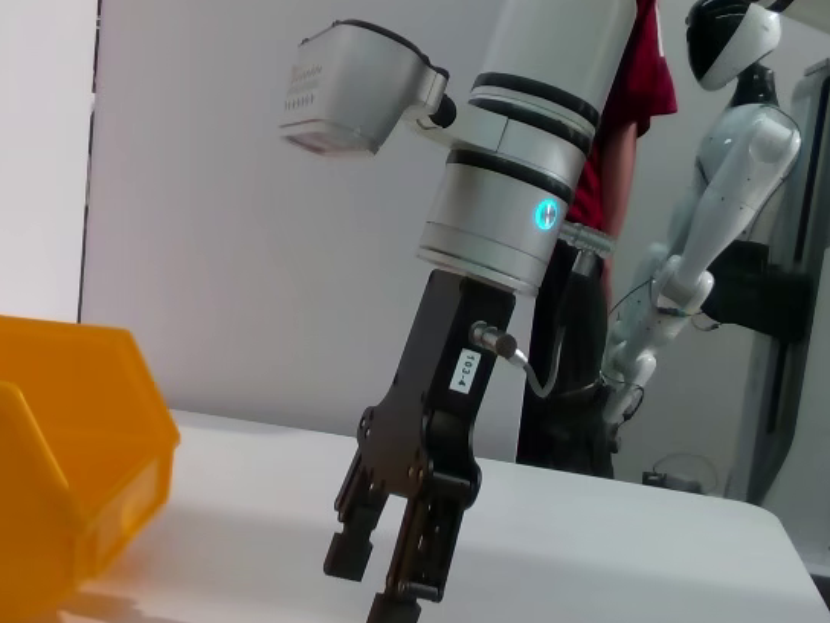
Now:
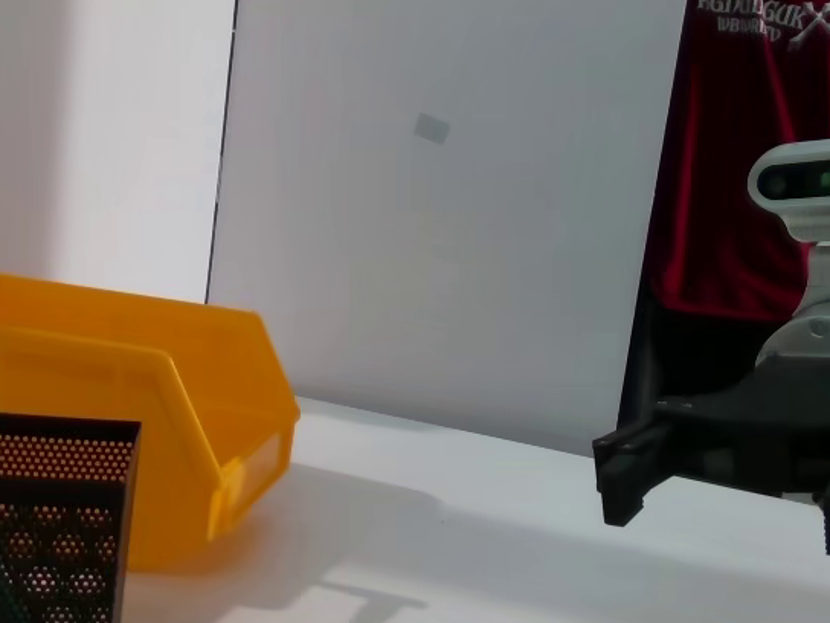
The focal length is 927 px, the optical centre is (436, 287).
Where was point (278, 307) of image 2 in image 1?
[159, 317]
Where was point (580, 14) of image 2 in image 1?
[469, 5]
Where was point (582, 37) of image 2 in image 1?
[472, 29]
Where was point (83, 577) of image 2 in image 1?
out of view
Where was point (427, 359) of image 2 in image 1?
[322, 367]
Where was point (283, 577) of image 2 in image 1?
out of view
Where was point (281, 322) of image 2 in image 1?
[162, 333]
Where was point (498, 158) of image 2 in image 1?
[389, 154]
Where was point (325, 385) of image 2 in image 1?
[213, 398]
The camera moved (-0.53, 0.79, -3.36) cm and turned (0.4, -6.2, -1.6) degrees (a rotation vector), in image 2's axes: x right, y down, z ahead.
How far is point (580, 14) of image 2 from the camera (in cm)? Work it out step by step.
Match in image 1: (469, 5)
Lens distortion: small
Corrected for the turn = (469, 5) rotated by (-0.4, 6.2, 1.6) degrees = (578, 12)
Parallax in x = 578 - 580 = -2 px, too small to triangulate
Depth by eye ≈ 80.4 cm
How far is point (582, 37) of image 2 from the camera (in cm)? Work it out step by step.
Match in image 1: (472, 29)
Lens distortion: small
Corrected for the turn = (472, 29) rotated by (-0.4, 6.2, 1.6) degrees = (580, 36)
Parallax in x = 580 - 582 = -2 px, too small to triangulate
Depth by eye ≈ 80.6 cm
